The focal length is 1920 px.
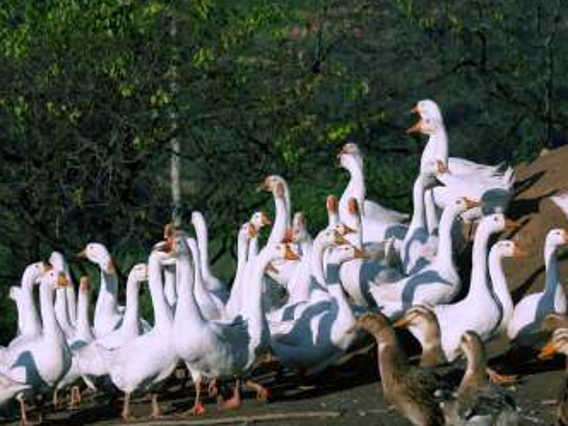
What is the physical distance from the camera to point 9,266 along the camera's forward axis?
2617 centimetres

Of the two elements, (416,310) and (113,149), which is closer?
(416,310)

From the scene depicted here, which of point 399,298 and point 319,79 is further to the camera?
point 319,79

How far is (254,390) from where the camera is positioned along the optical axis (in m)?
16.6

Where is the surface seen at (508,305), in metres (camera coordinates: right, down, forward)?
(1.87, 0.77, 15.97)

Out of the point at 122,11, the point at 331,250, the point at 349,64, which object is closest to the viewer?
the point at 331,250

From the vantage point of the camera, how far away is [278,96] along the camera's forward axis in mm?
24936

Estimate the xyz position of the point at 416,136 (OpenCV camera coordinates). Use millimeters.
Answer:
(2047, -1188, 29579)

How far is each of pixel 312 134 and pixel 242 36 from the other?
1.70 m

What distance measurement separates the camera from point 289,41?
2739 cm

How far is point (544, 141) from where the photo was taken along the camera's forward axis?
31.0m

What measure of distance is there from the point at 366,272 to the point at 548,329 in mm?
2933

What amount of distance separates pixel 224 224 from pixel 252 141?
121cm

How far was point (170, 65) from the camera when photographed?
2417cm

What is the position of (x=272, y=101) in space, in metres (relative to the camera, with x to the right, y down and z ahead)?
(-0.14, -1.44, 24.80)

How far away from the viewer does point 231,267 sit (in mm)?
42625

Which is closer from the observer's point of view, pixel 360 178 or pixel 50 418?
pixel 50 418

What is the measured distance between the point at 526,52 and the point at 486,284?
15.0 meters

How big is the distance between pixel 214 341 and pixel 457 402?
399 cm

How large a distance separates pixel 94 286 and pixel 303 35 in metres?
4.99

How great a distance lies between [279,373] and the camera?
703 inches

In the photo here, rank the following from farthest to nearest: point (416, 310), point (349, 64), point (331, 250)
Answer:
point (349, 64)
point (331, 250)
point (416, 310)

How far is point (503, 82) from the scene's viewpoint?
99.1 feet
